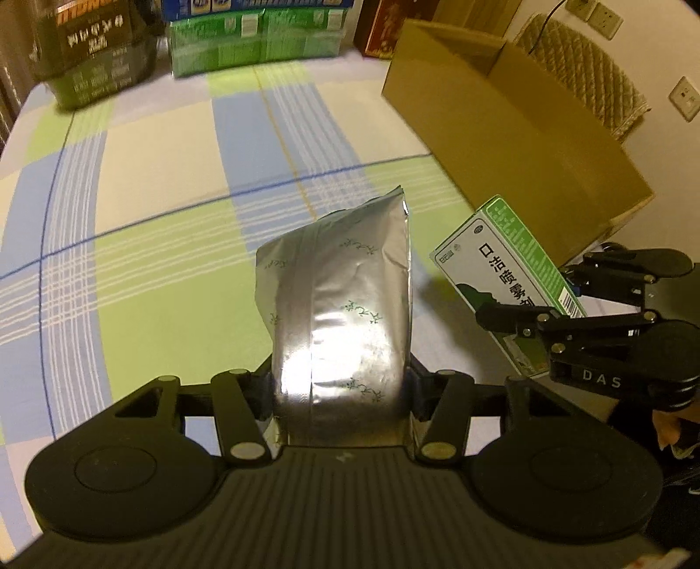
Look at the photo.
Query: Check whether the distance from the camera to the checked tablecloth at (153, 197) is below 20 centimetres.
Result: Nope.
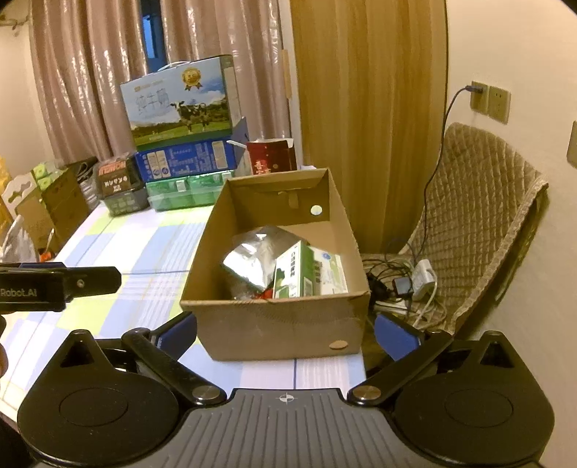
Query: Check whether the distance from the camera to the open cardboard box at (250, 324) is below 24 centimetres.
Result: Nope.
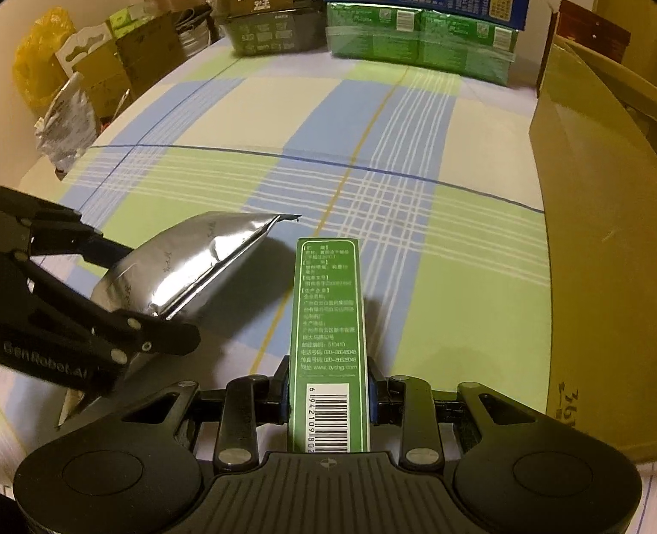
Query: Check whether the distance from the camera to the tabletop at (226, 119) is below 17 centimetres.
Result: Nope.
